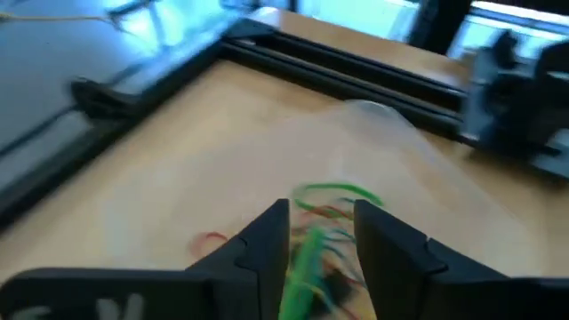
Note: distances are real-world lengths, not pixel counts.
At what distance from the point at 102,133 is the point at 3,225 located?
10.1 centimetres

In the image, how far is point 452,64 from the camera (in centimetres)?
39.8

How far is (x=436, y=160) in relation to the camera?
28.8 centimetres

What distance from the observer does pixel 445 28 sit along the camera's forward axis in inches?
22.23

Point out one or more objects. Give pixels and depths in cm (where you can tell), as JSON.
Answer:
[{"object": "blurred green rubber band", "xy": [307, 258]}, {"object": "bin", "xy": [337, 191], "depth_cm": 25.7}]

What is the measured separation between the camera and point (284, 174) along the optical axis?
0.875 feet

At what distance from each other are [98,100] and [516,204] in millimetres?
410

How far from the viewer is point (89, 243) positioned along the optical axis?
218mm

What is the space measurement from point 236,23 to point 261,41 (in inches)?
1.91

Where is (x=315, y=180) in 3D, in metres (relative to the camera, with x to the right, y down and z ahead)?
(0.026, 0.016, 0.265)

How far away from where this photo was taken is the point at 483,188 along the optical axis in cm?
26.8

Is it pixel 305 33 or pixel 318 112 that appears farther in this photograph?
pixel 305 33

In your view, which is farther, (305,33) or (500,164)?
(305,33)

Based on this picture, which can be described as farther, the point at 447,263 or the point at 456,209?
the point at 456,209

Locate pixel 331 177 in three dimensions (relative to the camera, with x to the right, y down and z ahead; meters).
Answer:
(0.041, 0.013, 0.268)

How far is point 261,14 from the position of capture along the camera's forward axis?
45.2cm

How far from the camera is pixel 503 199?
10.29 inches

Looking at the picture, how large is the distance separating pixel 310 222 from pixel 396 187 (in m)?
0.090
